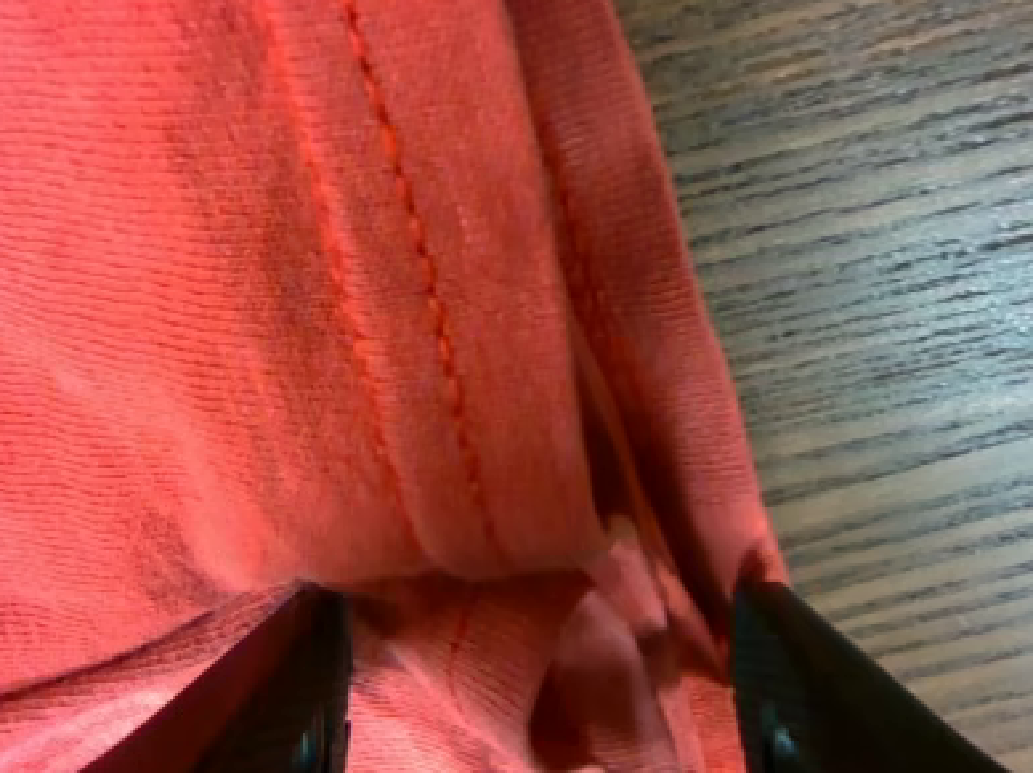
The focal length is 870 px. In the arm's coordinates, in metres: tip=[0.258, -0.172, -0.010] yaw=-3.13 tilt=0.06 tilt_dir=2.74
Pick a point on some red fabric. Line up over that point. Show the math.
Red fabric: at (203, 277)
Spot straight below the gripper: (555, 619)
Gap right in the image ≈ -0.029 m
Gap up in the image ≈ 0.043 m
Image right, in the arm's axes = (cos(yaw), sin(yaw)) = (cos(-3.13), sin(-3.13)) = (-1.000, -0.012)
Image up, in the arm's axes = (-sin(yaw), cos(yaw)) = (0.012, -1.000)
Move = gap right × image right + gap up × image up = -0.029 × (-1.000, -0.012) + 0.043 × (0.012, -1.000) = (0.030, -0.043) m
Target = tip + move = (0.258, -0.172) + (0.030, -0.043) = (0.288, -0.215) m
Distance to move = √(0.030² + (-0.043)²) = 0.052 m
Already lined up (within 0.02 m)? 0.052 ≥ 0.02, so no
